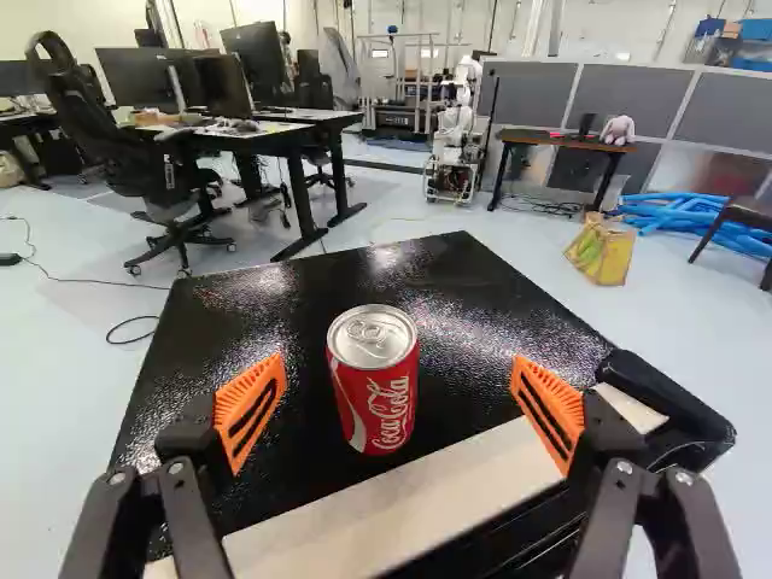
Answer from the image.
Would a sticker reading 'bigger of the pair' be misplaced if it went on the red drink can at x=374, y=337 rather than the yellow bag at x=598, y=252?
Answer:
yes
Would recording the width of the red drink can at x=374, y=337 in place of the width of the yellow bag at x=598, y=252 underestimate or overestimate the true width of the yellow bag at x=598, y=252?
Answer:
underestimate
